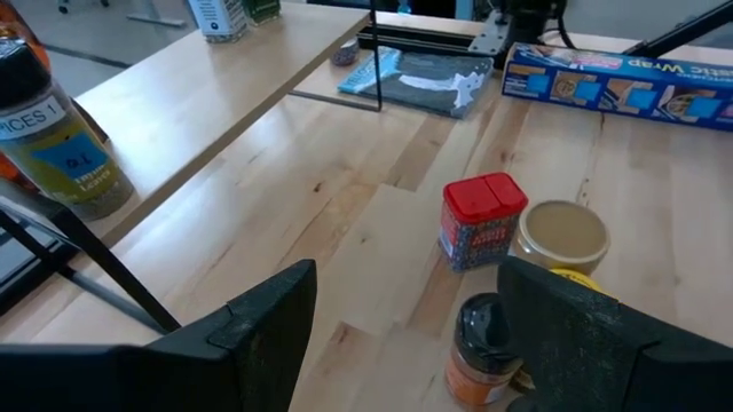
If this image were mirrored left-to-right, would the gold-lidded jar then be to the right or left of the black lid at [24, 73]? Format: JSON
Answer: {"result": "left"}
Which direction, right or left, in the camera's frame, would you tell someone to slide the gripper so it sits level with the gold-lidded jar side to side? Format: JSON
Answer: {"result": "right"}
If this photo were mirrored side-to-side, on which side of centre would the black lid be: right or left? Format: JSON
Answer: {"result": "right"}
